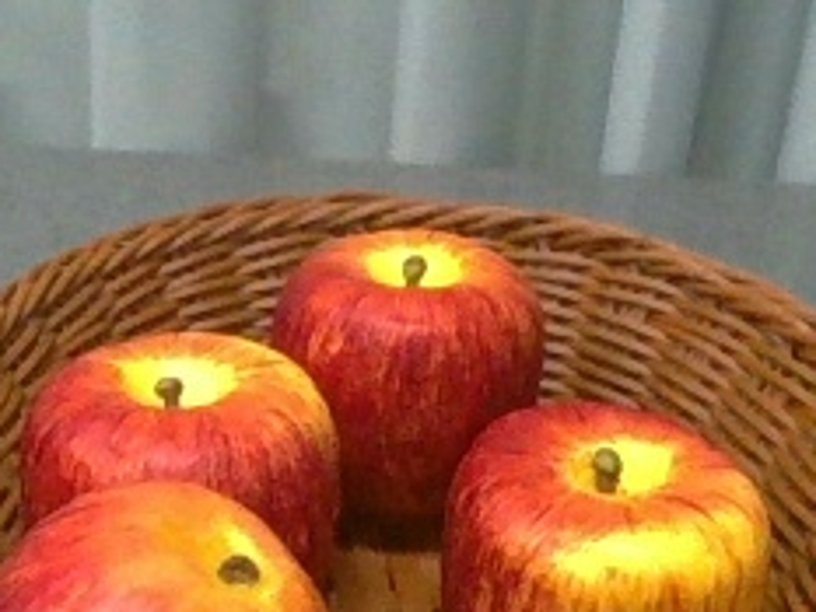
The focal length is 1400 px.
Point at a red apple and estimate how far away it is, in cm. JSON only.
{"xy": [211, 410], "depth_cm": 29.5}
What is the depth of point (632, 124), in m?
0.655
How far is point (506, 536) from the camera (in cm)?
28.2
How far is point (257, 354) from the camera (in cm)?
31.6
